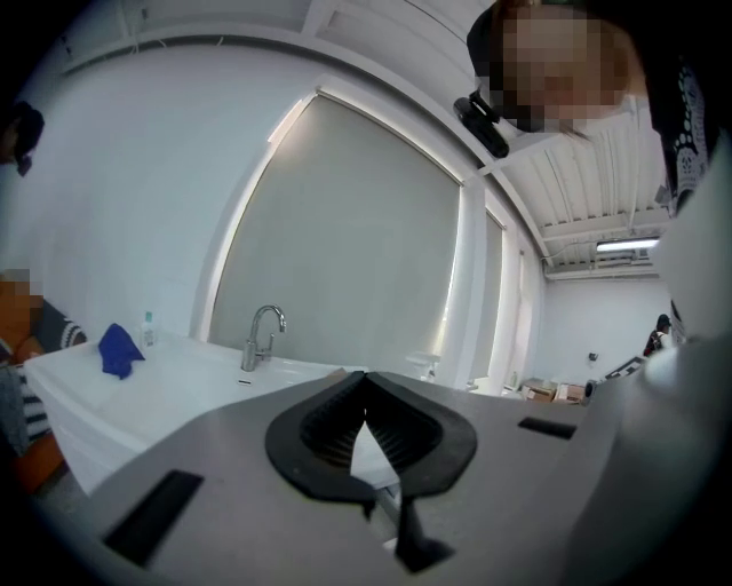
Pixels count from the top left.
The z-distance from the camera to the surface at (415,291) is 123.7 cm.
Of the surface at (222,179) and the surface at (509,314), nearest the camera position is the surface at (222,179).
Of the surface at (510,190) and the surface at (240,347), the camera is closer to the surface at (240,347).
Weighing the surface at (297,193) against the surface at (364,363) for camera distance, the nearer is the surface at (297,193).
